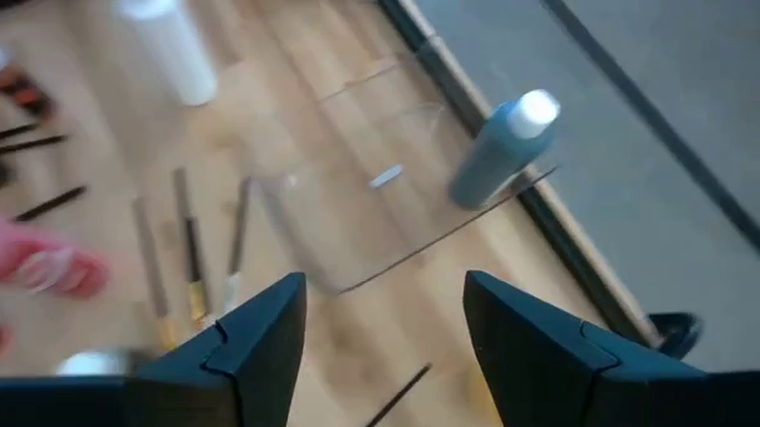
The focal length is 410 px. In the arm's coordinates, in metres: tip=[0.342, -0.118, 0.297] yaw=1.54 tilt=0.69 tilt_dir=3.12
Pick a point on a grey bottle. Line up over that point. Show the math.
Grey bottle: pixel (501, 143)
Going straight down, the gripper lands at: (369, 344)
Offset right in the image: about 0.101 m
Offset up in the image: about 0.143 m
Image right, in the arm's axes = (cos(yaw), sin(yaw)) = (cos(1.54), sin(1.54)) = (0.031, 1.000)
Image up, in the arm's axes = (-sin(yaw), cos(yaw)) = (-1.000, 0.031)
Move = offset right * image right + offset up * image up = 0.101 * (0.031, 1.000) + 0.143 * (-1.000, 0.031) = (-0.140, 0.105) m
Target = tip + move = (0.342, -0.118) + (-0.140, 0.105) = (0.202, -0.013) m
Distance to move = sqrt((-0.140)^2 + 0.105^2) = 0.175 m
Lined up before moving (within 0.02 m)? 0.175 >= 0.02, so no
